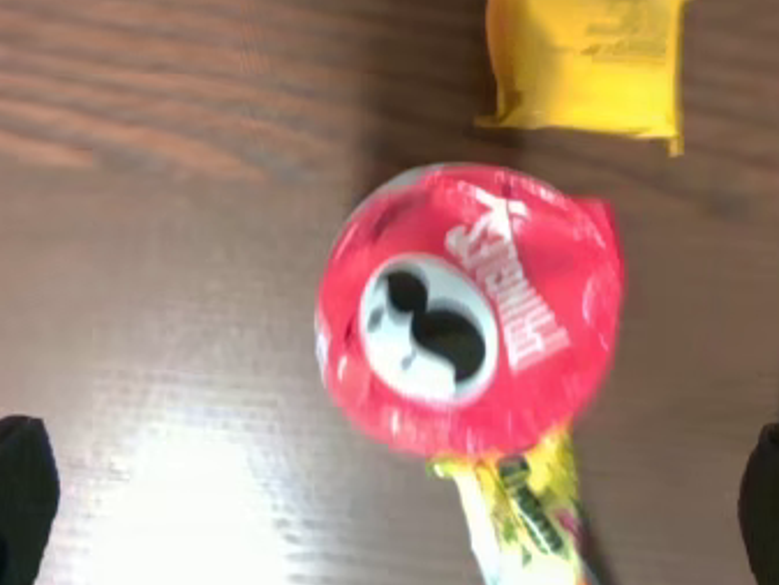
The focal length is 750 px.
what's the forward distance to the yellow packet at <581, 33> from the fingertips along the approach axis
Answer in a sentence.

It's 7.1 inches.

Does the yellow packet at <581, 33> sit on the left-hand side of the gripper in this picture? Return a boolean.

false

